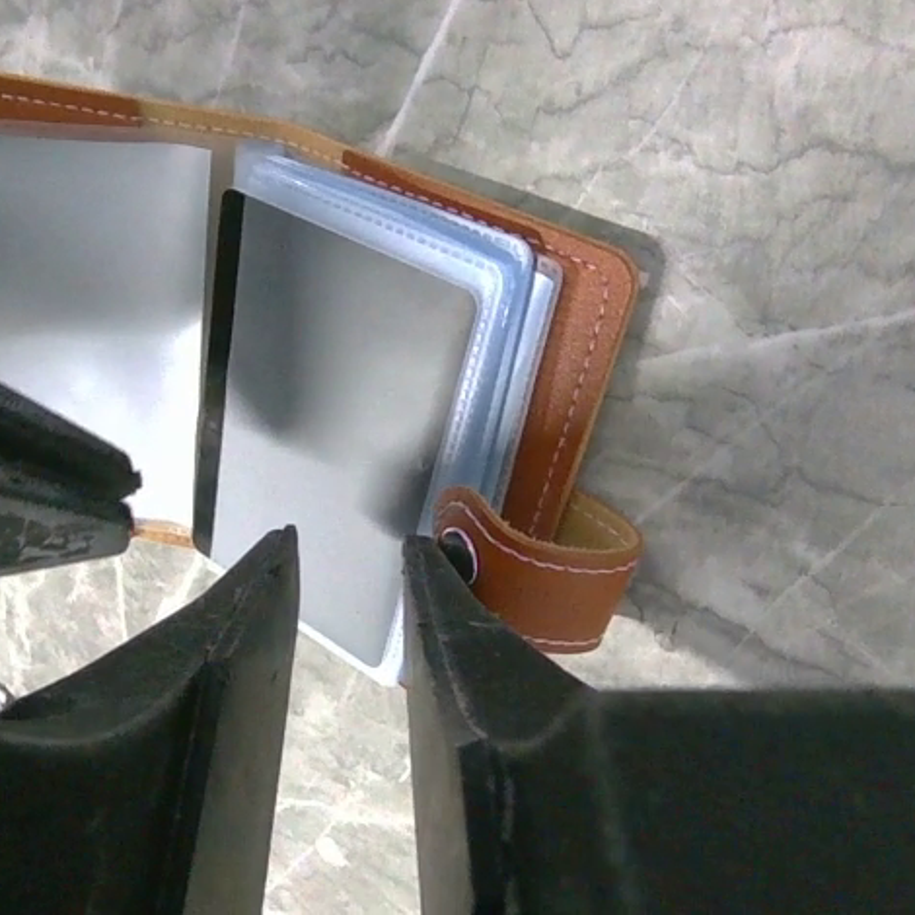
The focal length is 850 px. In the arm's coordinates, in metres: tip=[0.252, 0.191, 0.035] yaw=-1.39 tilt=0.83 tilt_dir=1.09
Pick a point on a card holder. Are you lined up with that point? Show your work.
Card holder: pixel (555, 544)
Spot straight below the gripper: (388, 526)
Gap right in the image ≈ 0.036 m
Gap up in the image ≈ 0.011 m, ignoring height (the point only appears below the landing spot because of the viewpoint)
Image right, in the arm's axes = (cos(yaw), sin(yaw)) = (cos(-1.39), sin(-1.39)) = (0.180, -0.984)
Image up, in the arm's axes = (-sin(yaw), cos(yaw)) = (0.984, 0.180)
Move = gap right * image right + gap up * image up = 0.036 * (0.180, -0.984) + 0.011 * (0.984, 0.180) = (0.017, -0.033) m
Goal = tip + move = (0.252, 0.191) + (0.017, -0.033) = (0.269, 0.158) m
Length of the move = sqrt(0.017^2 + (-0.033)^2) = 0.037 m
Lined up (within 0.02 m)? 0.037 >= 0.02, so no
